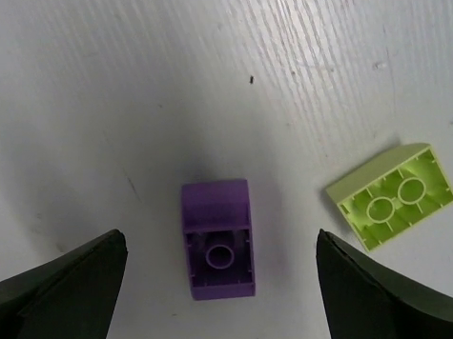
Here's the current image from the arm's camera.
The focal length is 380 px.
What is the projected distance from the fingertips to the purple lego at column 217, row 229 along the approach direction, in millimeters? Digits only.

13

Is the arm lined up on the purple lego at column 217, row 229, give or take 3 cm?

yes

